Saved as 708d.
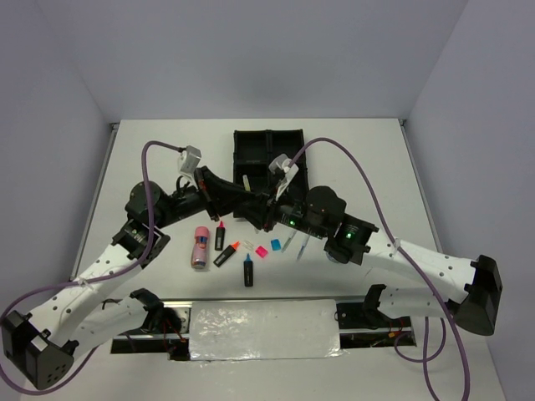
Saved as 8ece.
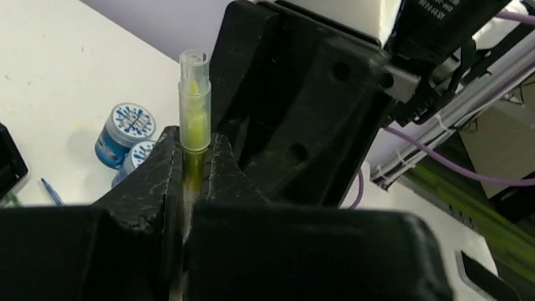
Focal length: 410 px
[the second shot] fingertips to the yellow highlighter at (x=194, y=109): 3.7 centimeters
